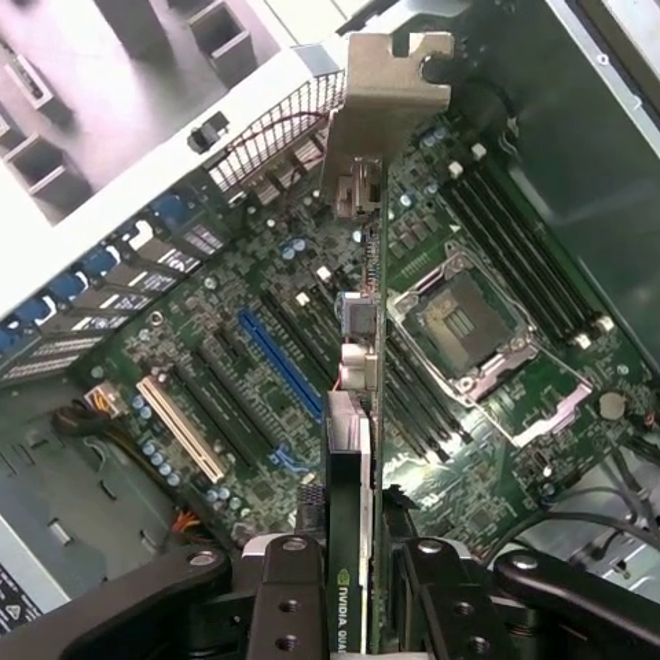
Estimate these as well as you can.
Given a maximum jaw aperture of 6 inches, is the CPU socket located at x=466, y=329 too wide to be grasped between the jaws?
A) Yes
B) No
B)
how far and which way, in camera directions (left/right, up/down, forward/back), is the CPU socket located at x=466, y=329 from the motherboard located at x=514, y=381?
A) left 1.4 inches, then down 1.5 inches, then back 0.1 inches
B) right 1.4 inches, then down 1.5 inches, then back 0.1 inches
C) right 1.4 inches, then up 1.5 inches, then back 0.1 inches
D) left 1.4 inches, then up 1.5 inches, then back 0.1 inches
D)
